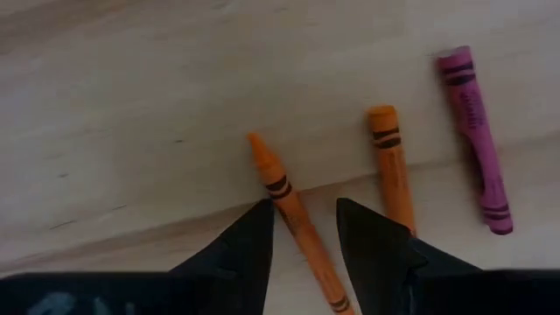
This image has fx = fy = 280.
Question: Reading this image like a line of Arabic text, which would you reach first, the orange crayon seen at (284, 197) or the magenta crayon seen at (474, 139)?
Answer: the magenta crayon

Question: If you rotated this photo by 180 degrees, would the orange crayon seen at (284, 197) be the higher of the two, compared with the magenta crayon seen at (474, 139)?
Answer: yes

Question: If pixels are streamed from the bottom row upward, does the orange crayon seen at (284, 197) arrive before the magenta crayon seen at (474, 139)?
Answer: yes

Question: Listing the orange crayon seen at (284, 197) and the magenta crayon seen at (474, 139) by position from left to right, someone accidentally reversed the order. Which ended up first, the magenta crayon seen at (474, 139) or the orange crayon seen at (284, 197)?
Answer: the magenta crayon

